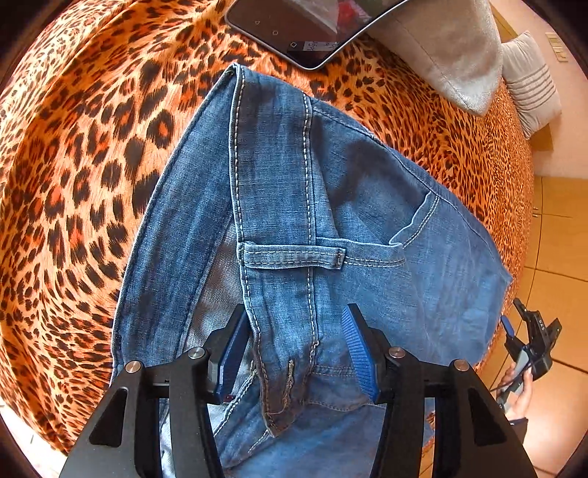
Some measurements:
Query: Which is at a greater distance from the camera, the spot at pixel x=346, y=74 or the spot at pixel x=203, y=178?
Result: spot at pixel x=346, y=74
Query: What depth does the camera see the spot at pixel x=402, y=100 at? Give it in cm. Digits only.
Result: 16.4
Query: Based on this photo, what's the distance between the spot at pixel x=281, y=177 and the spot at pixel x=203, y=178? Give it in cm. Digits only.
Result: 4.2
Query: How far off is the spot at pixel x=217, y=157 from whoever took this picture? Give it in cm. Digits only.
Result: 10.6
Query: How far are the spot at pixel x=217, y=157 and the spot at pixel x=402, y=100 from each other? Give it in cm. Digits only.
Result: 18.2
